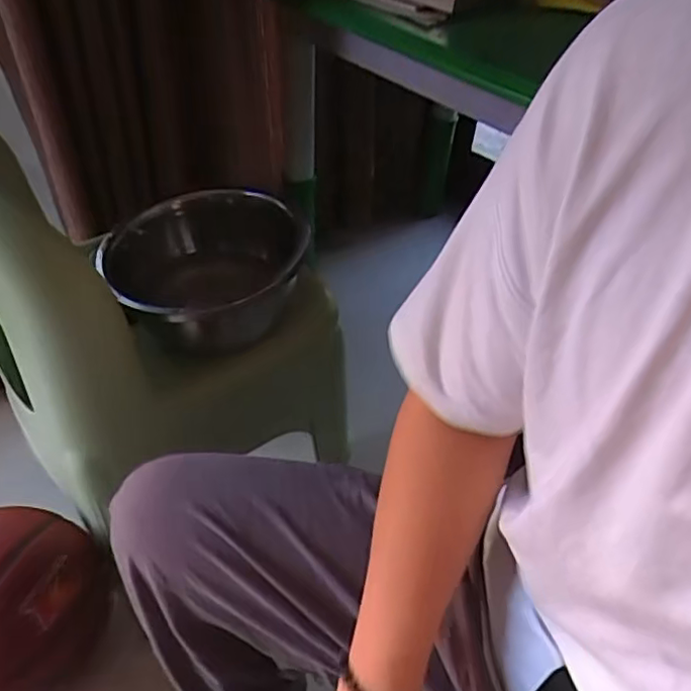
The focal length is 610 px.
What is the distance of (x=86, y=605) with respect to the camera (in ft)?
2.291

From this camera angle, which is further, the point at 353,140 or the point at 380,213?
the point at 380,213

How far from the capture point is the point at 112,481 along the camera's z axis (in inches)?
25.53

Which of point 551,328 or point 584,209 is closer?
point 584,209

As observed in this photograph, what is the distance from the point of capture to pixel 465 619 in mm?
437

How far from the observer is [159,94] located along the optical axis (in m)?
1.059

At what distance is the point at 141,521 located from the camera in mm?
462

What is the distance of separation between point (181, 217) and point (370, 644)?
0.542 m

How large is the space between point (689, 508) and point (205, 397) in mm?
587

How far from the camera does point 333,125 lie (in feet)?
3.808

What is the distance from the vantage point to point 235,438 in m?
0.786

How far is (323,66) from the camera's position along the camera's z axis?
0.940 meters

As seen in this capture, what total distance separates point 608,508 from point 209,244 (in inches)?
24.49

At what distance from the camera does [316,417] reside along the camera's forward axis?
0.858 metres

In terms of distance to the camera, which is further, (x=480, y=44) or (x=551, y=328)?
(x=480, y=44)

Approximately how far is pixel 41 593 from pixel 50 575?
0.019 meters

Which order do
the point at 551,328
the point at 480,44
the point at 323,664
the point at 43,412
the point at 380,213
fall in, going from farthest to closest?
the point at 380,213
the point at 480,44
the point at 43,412
the point at 323,664
the point at 551,328

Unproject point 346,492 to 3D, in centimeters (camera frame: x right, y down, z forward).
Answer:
(0.0, 11.8, 49.0)

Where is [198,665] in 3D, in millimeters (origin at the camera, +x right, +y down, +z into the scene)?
(-119, 258, 494)

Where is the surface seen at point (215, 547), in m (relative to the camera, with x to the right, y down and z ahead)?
(-0.097, 0.151, 0.459)

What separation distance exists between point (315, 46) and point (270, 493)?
0.673m

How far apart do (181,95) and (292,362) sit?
23.91 inches

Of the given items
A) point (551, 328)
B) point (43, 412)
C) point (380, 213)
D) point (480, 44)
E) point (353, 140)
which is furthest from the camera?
point (380, 213)
